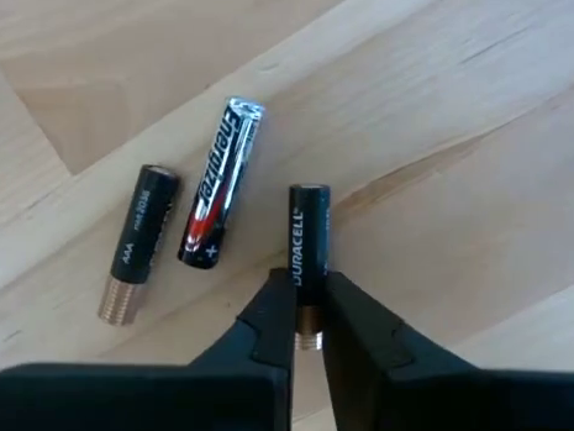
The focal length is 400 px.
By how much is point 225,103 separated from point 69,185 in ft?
0.151

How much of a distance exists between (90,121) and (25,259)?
43mm

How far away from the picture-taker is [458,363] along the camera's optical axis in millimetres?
61

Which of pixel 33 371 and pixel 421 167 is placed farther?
pixel 421 167

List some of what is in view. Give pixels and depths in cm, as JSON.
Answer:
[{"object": "black Duracell battery", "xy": [309, 241], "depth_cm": 9.7}, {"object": "silver-red battery", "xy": [222, 180], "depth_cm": 9.5}]

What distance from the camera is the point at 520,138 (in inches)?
4.03

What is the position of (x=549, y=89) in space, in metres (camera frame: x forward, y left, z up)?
(0.100, -0.063, 0.030)

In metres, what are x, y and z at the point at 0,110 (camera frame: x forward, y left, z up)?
(0.096, 0.073, 0.027)

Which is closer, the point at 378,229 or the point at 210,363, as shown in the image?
the point at 210,363

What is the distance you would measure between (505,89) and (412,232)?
0.041 metres

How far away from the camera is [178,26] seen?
94mm

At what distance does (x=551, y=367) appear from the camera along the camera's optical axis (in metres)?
0.115

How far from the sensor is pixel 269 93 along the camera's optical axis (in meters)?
0.098

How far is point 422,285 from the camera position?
109 millimetres

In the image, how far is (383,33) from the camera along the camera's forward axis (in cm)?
9.6

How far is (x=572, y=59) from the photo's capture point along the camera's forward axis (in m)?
0.099

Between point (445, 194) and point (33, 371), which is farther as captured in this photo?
point (445, 194)

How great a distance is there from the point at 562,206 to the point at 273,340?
0.085 metres
